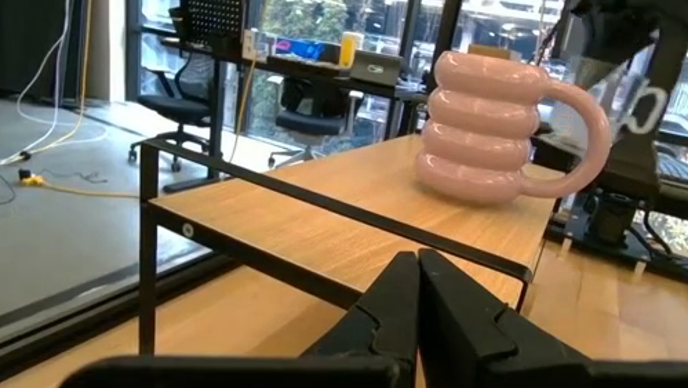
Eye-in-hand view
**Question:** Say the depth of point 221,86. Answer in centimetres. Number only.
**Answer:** 247.3

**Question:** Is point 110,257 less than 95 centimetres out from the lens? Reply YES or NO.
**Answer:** NO

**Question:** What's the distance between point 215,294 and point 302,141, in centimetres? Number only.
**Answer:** 243.2

